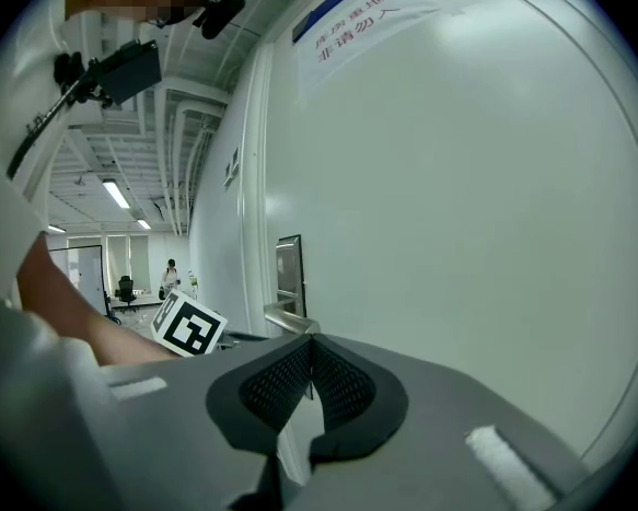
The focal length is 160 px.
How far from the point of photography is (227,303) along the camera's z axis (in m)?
0.690

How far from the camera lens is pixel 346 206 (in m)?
0.205

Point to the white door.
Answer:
(475,194)

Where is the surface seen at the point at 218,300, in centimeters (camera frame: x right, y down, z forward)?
(-59.6, 26.9, 86.7)

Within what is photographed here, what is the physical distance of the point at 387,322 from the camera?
0.172m

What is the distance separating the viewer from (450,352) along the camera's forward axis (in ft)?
0.397

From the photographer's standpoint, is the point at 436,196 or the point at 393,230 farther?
the point at 393,230

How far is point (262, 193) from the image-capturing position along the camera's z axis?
1.201 feet

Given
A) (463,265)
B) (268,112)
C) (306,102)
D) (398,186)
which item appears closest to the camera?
(463,265)

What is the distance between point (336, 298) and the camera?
22.7cm

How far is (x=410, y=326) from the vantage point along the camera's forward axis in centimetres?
15.3

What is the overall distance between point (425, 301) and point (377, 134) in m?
0.191

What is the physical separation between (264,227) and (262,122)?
30.5 centimetres

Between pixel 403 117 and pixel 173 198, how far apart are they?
10.088 feet

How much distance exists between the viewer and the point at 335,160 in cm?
21.2

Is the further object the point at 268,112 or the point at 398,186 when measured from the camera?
the point at 268,112

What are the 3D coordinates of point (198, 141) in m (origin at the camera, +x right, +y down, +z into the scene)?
(-1.011, -0.968, 1.029)

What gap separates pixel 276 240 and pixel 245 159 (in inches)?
10.66
